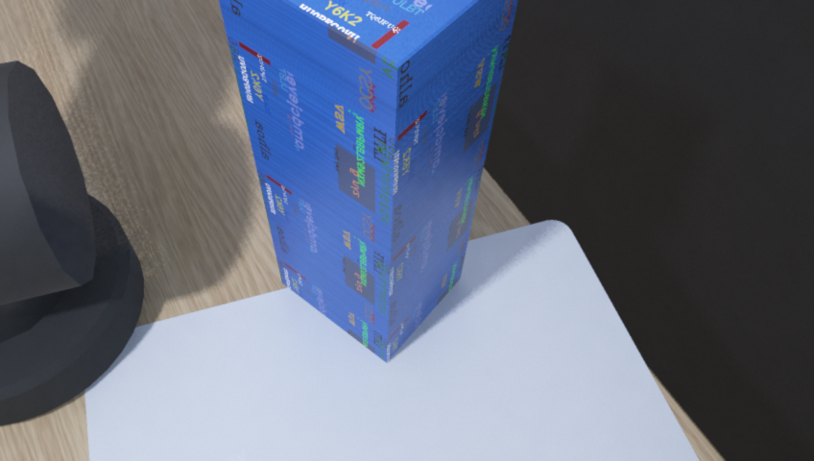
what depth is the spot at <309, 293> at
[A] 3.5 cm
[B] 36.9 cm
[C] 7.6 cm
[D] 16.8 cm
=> B
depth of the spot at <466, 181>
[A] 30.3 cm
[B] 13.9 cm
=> A
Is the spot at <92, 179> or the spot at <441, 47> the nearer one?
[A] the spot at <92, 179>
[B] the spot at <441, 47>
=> B
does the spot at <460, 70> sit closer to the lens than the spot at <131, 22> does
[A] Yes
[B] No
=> A
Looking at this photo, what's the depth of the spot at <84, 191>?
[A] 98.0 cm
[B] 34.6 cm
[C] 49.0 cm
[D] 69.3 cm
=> B
